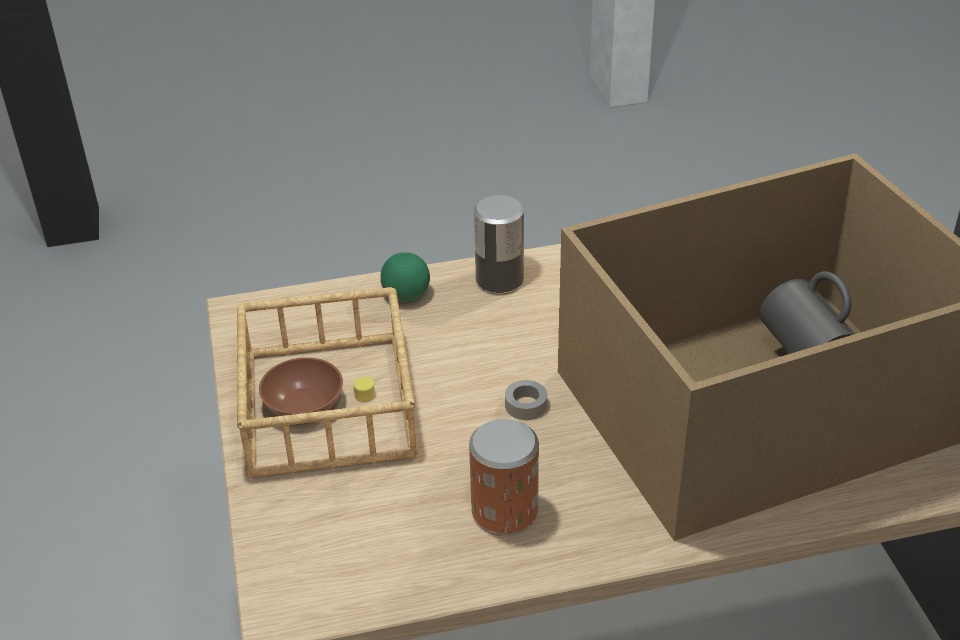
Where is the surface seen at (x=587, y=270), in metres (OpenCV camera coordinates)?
(0.119, -0.055, 1.391)

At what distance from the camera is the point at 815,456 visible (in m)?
1.36

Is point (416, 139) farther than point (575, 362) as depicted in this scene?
Yes

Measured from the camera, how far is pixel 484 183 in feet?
11.12

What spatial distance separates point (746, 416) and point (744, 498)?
0.424 feet

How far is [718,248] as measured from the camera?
1.54m

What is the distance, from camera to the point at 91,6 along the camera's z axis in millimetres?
4299

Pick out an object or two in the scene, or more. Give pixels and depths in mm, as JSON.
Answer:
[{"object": "can", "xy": [504, 475], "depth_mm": 1306}]

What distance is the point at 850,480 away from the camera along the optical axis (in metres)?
1.42

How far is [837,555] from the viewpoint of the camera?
93.34 inches

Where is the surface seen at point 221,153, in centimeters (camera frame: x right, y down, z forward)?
(-73.1, -47.1, 353.8)

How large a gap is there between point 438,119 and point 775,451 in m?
2.48

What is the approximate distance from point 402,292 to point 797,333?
1.673ft

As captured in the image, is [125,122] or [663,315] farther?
[125,122]

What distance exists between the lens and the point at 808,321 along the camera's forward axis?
1.48 m

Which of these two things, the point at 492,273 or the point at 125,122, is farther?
the point at 125,122

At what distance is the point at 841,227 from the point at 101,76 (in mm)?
2905

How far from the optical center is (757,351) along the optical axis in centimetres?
159.1
